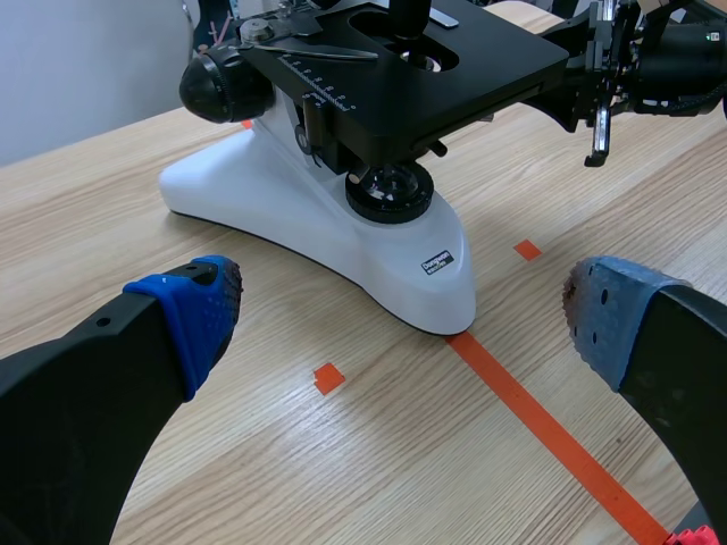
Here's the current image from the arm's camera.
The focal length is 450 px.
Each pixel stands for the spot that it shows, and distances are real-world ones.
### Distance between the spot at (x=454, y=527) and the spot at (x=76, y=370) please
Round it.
26 centimetres.

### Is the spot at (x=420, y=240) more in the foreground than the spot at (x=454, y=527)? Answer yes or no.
No.

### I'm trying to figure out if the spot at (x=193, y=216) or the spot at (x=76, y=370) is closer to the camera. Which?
The spot at (x=76, y=370).

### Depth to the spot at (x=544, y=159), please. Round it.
49 centimetres.

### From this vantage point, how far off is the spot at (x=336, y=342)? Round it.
34 centimetres.

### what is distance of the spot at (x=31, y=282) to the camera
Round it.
37 centimetres.

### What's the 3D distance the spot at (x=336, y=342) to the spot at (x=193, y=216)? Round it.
18 centimetres.

